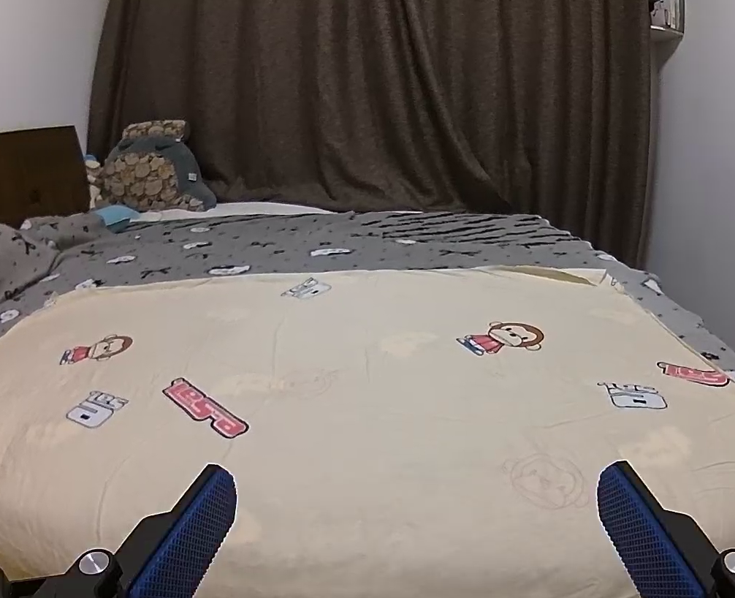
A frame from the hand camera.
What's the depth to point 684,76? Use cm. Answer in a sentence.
The z-distance from the camera to point 684,76 is 141.0 centimeters.

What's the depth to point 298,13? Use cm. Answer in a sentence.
The z-distance from the camera to point 298,13 is 161.1 centimeters.

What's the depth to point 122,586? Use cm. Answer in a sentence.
The z-distance from the camera to point 122,586 is 6.1 centimeters.

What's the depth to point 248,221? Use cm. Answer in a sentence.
The z-distance from the camera to point 248,221 is 152.8 centimeters.

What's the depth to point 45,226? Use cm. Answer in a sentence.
The z-distance from the camera to point 45,226 is 117.4 centimeters.

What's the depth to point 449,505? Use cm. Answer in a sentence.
The z-distance from the camera to point 449,505 is 30.4 centimeters.

